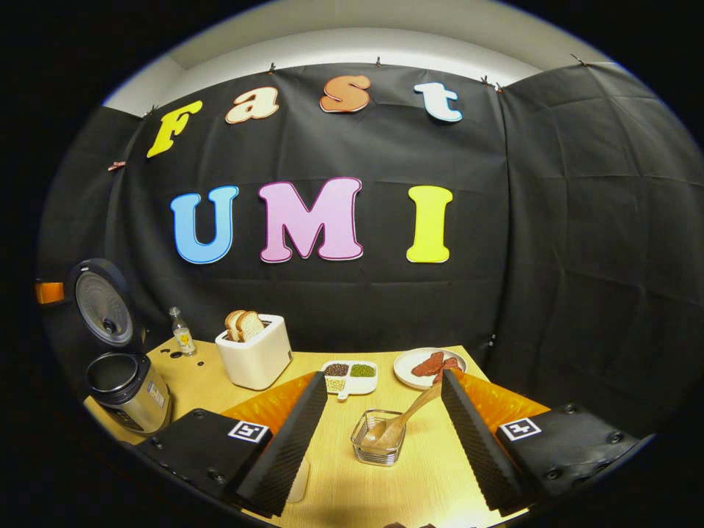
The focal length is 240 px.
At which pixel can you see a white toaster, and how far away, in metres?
[254,352], 0.485 metres

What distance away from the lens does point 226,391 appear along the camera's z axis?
1.559ft

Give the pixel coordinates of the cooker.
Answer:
[125,391]

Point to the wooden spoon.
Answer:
(412, 407)

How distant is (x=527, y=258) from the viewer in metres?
0.730

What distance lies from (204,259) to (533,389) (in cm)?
138.7

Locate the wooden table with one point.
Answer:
(382,495)

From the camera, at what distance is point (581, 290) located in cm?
48.8

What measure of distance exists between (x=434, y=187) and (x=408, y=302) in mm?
489

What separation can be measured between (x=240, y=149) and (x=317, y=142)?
30.3 centimetres

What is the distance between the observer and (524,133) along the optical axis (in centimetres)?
67.4

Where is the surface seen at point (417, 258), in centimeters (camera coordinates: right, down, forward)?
(23.0, -2.3, 80.6)

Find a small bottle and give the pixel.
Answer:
(182, 331)

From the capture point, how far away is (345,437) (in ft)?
1.109

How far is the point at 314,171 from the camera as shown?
0.757 m

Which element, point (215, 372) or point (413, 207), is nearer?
point (215, 372)

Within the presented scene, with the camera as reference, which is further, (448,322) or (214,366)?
(448,322)

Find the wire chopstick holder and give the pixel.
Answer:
(376, 446)

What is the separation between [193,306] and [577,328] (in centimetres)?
142.6

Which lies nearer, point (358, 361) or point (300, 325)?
point (358, 361)

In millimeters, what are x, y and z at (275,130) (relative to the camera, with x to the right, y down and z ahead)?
(-311, -572, 725)

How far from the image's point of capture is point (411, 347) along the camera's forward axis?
837 mm

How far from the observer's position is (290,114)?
2.363ft
